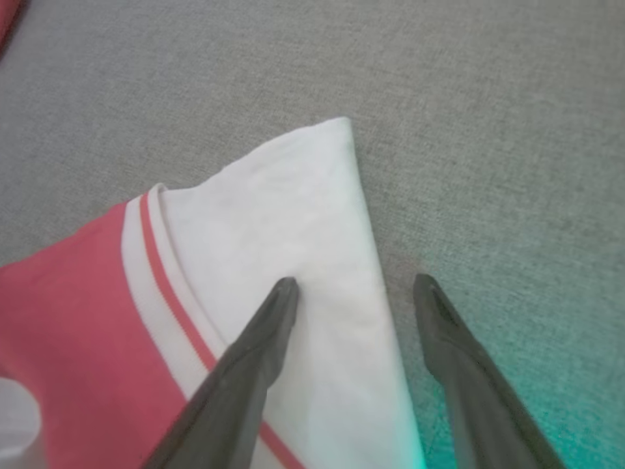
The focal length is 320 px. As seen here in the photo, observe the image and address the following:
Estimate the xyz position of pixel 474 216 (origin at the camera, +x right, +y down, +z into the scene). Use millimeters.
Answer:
(52, -6, 99)

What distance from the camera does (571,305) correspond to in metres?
0.081

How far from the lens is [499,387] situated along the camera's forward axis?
60 millimetres

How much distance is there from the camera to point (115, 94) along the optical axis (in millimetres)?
180

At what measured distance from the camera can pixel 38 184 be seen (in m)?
0.172

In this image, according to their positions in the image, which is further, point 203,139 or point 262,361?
point 203,139

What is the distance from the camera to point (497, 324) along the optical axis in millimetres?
85

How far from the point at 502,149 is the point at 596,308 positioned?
0.058m

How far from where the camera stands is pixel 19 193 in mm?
174

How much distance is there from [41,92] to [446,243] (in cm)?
24.2

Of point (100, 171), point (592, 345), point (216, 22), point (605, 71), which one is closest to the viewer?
point (592, 345)

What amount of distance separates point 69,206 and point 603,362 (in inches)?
8.32

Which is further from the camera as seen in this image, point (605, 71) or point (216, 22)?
point (216, 22)

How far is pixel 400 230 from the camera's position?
4.11 inches

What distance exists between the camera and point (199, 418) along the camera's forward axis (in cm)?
6.2

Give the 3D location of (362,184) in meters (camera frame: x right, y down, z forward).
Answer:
(0.018, -0.018, 0.115)

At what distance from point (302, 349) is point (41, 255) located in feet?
0.392

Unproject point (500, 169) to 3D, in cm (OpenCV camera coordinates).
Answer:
(6.3, -2.2, 10.2)

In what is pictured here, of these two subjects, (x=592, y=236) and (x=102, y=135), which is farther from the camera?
(x=102, y=135)

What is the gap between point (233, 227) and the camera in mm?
119

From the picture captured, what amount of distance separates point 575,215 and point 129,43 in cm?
23.3

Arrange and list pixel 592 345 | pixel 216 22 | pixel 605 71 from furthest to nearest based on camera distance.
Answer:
pixel 216 22
pixel 605 71
pixel 592 345

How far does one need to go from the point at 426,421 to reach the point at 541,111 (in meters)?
0.110
